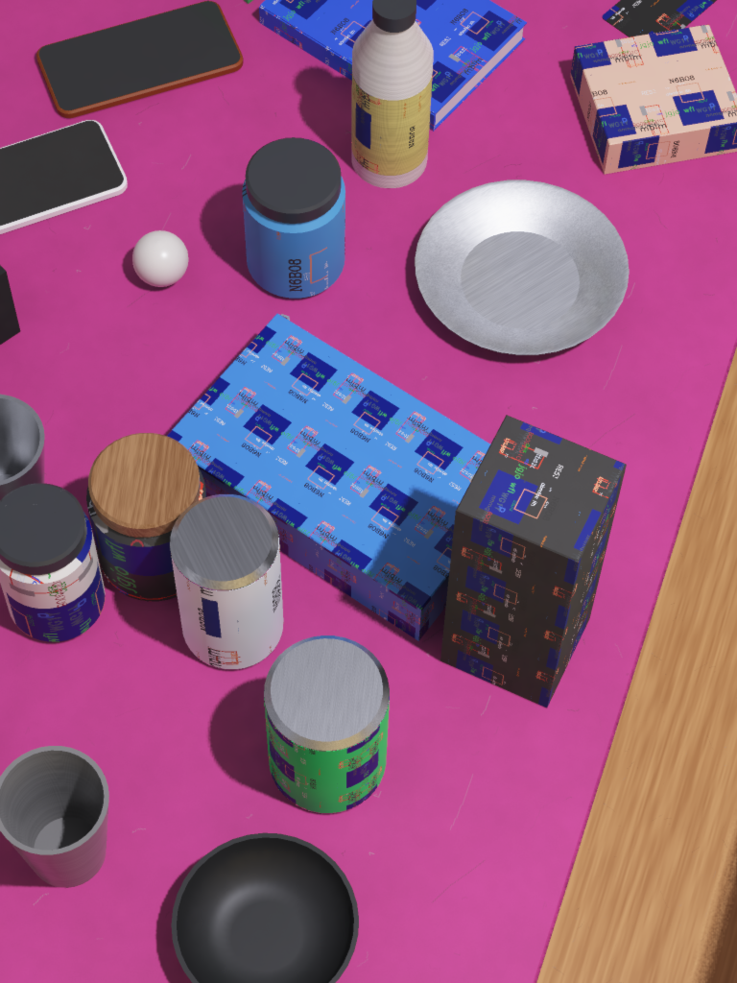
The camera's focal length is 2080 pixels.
<question>the depth at the box seen at (655, 98)? Roughly is fine.</question>
<answer>Close to 1.5 meters.</answer>
<question>What's the distance to the bottle seen at (391, 96) from the camera position? Roughly is fine.</question>
<answer>Maybe 1.5 meters.</answer>
<question>Which of the jar seen at (49, 563) and the spot at (648, 160) is the camera farther from?</question>
<answer>That would be the spot at (648, 160).</answer>
